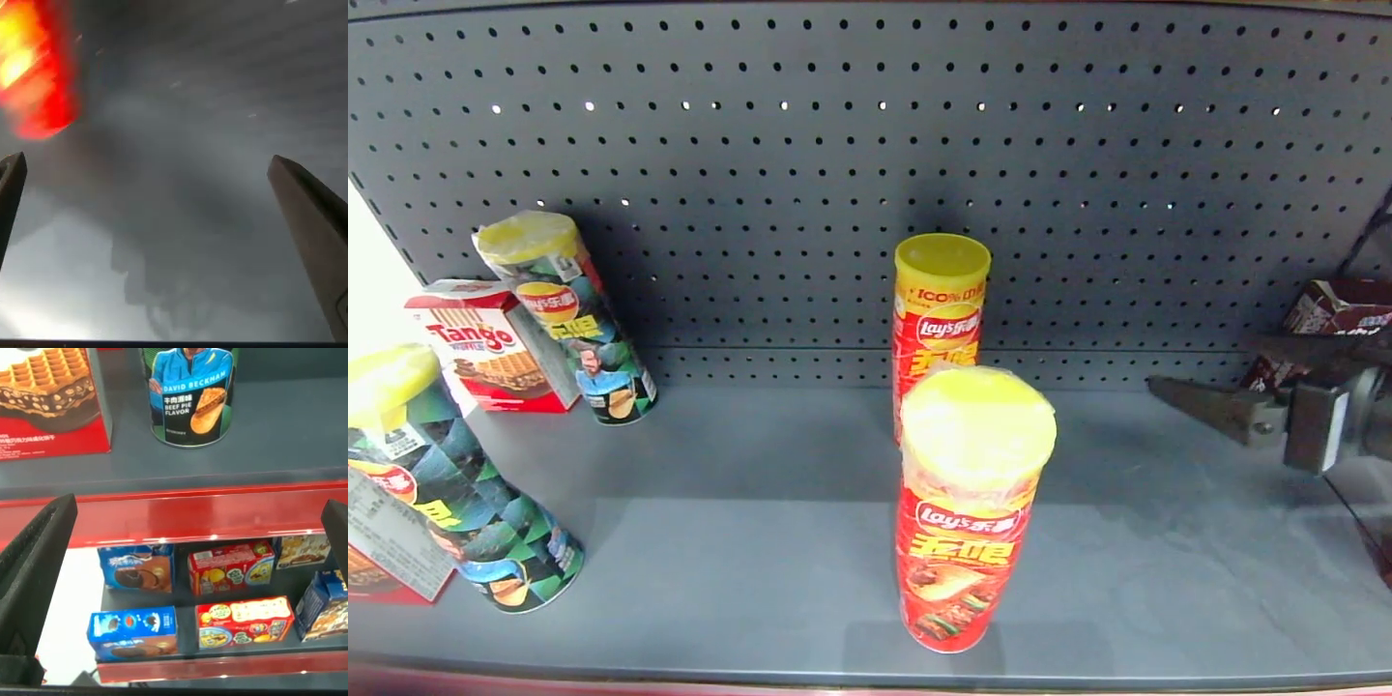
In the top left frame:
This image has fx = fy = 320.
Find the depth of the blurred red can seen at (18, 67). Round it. 9in
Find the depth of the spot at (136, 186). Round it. 12in
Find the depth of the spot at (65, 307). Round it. 10in
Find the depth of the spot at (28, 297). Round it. 10in
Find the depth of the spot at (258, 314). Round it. 11in
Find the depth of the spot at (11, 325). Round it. 9in
